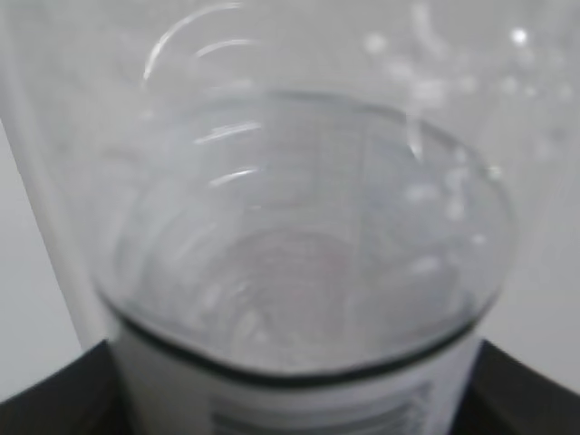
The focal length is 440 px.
Please tell me whether the point at <24, 352> or the point at <61, 281> is farther from the camera.
point at <61, 281>
Has the point at <554, 251> got more than 0.2 metres of space between it and the camera?
yep
The point at <24, 352> is how far from the point at <554, 251>, in m? Number only.
0.448
